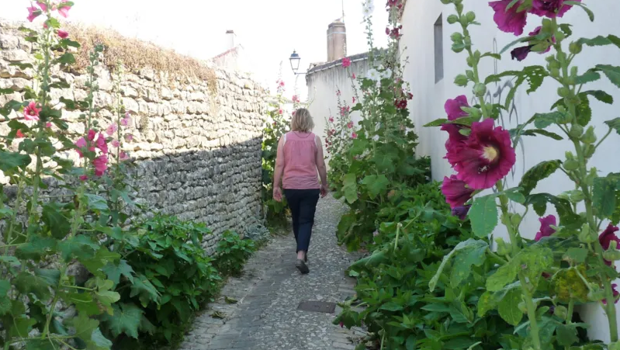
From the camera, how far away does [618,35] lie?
5.92 feet

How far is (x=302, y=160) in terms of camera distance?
637 cm

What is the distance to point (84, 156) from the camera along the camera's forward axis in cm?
314

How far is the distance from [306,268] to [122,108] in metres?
2.72

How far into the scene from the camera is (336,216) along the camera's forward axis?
1017 cm

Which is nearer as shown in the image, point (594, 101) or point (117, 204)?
point (594, 101)

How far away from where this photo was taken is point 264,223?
8.89 m

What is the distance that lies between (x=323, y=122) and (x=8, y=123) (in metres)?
15.5

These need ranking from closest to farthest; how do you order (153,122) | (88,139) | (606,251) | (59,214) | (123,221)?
(606,251) < (59,214) < (88,139) < (123,221) < (153,122)

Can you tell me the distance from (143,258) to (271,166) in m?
5.23

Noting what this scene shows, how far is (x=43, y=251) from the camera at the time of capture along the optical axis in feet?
8.10

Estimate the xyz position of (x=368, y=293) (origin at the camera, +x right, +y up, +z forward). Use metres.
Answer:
(0.34, -0.69, 3.34)

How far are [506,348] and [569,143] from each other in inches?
32.3

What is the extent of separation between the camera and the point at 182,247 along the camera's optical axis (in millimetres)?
4441

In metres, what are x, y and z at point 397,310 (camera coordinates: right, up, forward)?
(0.46, -0.71, 3.00)

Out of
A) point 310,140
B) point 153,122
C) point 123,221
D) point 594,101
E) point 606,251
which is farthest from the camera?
point 310,140

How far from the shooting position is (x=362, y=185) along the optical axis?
19.5ft

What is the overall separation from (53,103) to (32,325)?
1779mm

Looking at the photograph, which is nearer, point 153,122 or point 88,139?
point 88,139

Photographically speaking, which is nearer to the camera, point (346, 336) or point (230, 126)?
point (346, 336)

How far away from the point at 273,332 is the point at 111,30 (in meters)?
2.86

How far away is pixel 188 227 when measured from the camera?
479 cm

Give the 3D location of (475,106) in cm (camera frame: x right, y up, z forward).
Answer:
(39, 16, 139)
